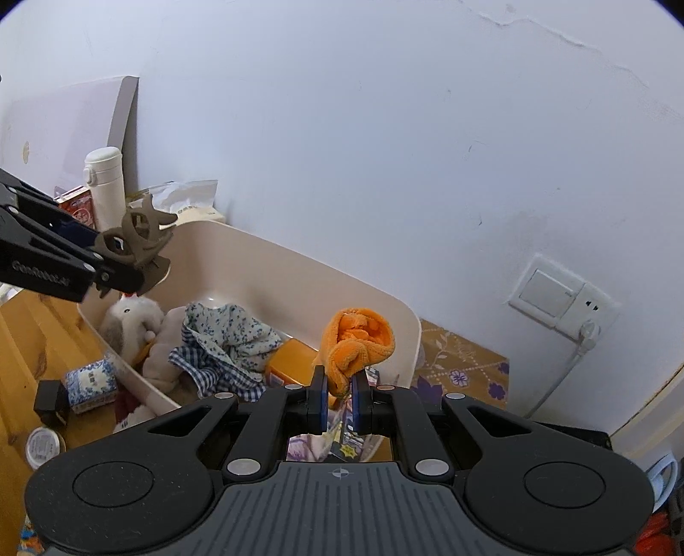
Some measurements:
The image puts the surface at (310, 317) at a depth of 361 millimeters.
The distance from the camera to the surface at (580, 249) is 378 millimeters.
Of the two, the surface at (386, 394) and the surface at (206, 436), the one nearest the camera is the surface at (206, 436).
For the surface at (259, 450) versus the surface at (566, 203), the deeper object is the surface at (566, 203).
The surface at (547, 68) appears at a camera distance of 274 millimeters.
